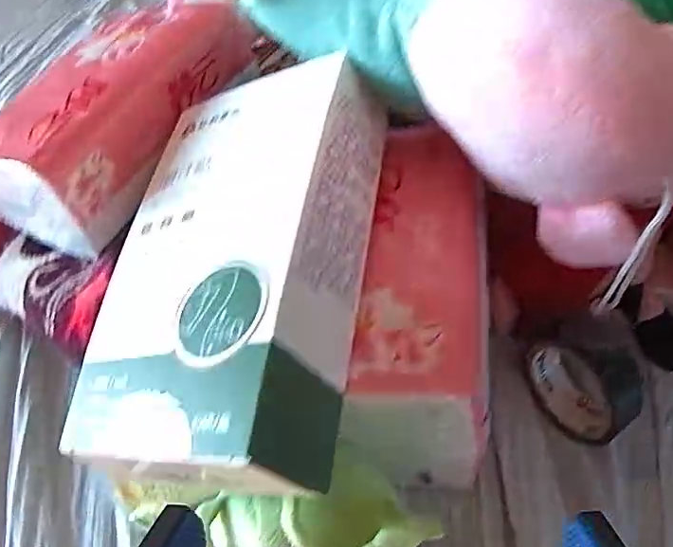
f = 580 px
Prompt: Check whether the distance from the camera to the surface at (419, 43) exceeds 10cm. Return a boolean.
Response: True

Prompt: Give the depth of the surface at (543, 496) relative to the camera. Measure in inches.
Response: 8.3in.

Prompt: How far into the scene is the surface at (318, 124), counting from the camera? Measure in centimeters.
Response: 16.7cm.

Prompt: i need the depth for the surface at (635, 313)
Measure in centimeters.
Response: 24.5cm.

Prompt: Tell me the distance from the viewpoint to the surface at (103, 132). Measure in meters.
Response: 0.197m.

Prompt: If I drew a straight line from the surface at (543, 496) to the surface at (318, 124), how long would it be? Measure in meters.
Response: 0.164m.

